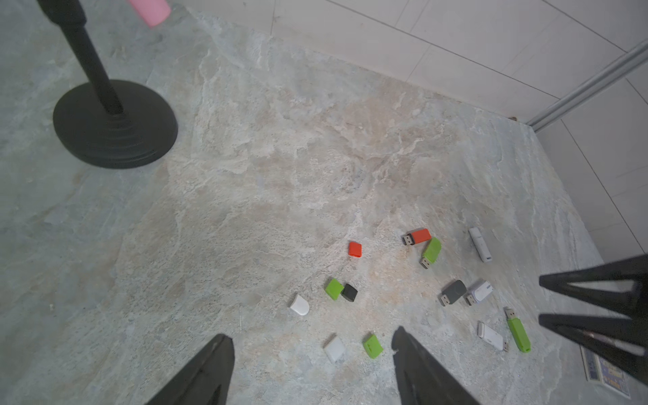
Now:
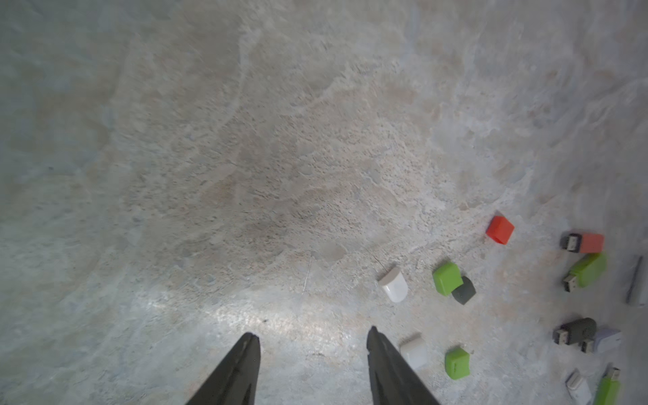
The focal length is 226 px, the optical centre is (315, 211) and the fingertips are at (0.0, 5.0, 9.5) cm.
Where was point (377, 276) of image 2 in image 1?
[287, 304]
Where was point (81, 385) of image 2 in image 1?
out of view
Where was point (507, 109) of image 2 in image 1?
[327, 192]
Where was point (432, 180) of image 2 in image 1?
[300, 239]
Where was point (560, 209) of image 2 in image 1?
[391, 225]
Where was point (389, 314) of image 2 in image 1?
[306, 327]
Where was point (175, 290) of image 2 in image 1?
[157, 356]
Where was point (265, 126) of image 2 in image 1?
[195, 248]
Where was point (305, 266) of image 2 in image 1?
[237, 313]
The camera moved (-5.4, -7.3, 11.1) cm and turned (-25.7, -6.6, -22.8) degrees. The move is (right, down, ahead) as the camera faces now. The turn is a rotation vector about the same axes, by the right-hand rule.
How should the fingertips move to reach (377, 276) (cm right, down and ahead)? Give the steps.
Match in image 1: (287, 304)
Lens distortion: small
With the camera's turn undone = (287, 304) rotated by (25.7, 6.6, 22.8) degrees = (302, 188)
Disparity in y = 188 - 276 = -88 px
Pixels from centre = 188 - 211 = -23 px
Depth = (focal length × move down - pixels from centre × move ahead) / disparity = (226 × (-7.3) - (-23) × 11.1) / (-88) = (-1649.8 - (-255.3)) / (-88) = -1394.5 / (-88) = 15.8 cm
Right of the camera ≈ 4.4 cm
Down from the camera ≈ 4.2 cm
From the fingertips = (right, down, depth) - fingertips = (4.4, 4.2, 15.8) - (0.0, 5.0, 9.5) = (4.4, -0.8, 6.3) cm
Between the fingers? no
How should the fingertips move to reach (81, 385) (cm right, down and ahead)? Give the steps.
Match in image 1: out of view, so can't triangulate
Estimated depth ≈ 11.0 cm
Right of the camera ≈ -11.5 cm
Down from the camera ≈ 7.9 cm
From the fingertips = (right, down, depth) - fingertips = (-11.5, 7.9, 11.0) - (0.0, 5.0, 9.5) = (-11.5, 2.9, 1.5) cm
Between the fingers? no
